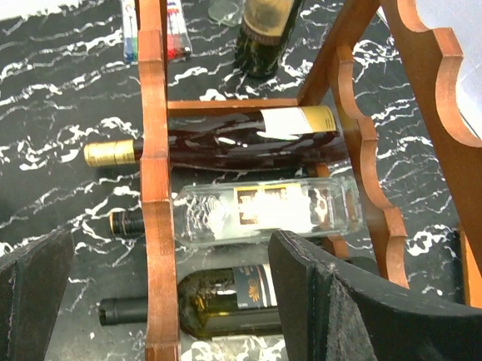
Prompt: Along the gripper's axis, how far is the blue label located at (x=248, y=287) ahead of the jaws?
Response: ~3.0 inches

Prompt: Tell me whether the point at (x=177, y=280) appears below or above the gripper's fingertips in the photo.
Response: Below

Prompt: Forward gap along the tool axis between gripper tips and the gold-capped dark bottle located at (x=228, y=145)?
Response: ~9.4 inches

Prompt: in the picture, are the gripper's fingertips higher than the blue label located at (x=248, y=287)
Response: Yes

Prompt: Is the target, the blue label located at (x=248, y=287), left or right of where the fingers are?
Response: Right

